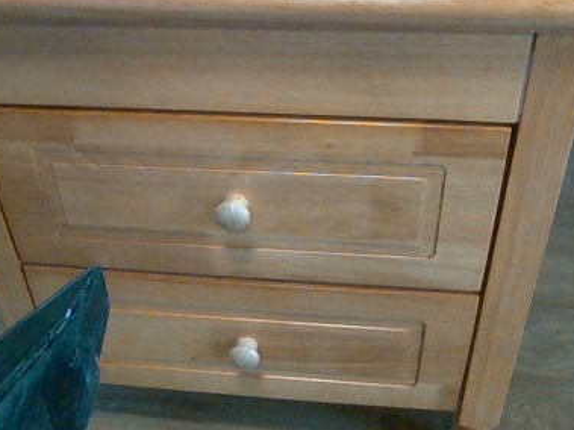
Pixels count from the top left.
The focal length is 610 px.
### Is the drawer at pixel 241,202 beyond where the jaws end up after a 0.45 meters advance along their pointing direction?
no

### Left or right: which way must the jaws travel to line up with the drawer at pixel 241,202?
left

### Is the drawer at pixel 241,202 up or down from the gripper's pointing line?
down

